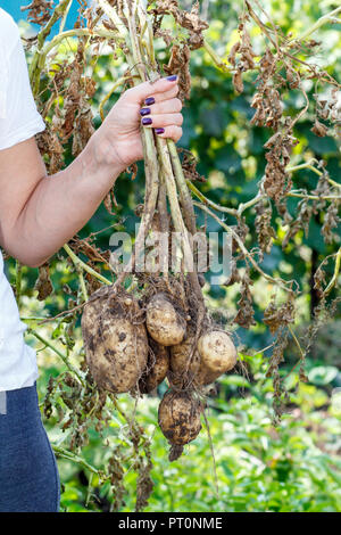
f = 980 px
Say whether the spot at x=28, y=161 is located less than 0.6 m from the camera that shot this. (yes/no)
no
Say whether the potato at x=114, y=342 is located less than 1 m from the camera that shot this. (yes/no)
no
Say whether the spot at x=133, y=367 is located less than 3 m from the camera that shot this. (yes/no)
yes
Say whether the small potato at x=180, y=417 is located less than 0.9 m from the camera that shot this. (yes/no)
no
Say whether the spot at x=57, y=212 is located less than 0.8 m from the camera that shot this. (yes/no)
no
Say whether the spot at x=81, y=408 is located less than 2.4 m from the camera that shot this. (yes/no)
yes
